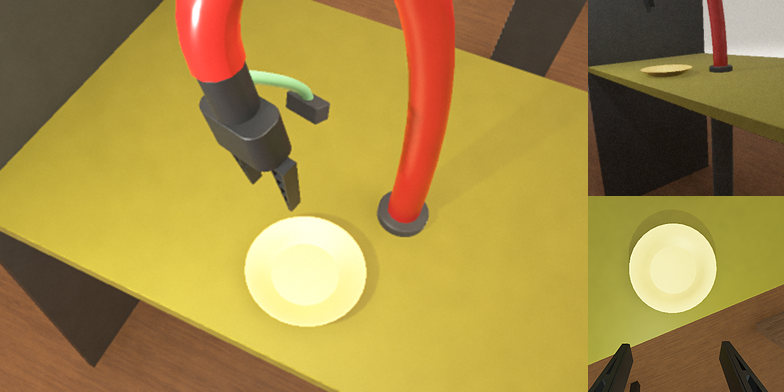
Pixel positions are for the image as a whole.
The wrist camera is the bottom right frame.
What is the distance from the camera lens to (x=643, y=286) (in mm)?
307

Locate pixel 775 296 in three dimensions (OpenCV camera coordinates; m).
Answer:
(0.984, 0.029, 1.590)

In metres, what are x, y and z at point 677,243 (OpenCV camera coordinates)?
(-0.021, -0.114, 0.309)

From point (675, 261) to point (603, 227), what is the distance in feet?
0.54

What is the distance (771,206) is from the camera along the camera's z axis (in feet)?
1.15

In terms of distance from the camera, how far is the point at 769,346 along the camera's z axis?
1.77 m

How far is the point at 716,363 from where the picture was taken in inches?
64.61

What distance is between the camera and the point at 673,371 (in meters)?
1.52

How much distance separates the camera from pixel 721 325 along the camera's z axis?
1.51 m

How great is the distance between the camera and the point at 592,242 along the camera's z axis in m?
0.27

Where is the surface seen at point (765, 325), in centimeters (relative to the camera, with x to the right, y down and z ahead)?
(85.2, 33.7, 153.9)

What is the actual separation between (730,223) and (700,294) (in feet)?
0.60

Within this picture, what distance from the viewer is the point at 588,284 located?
29.0 cm

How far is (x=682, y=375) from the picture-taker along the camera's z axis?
5.126ft
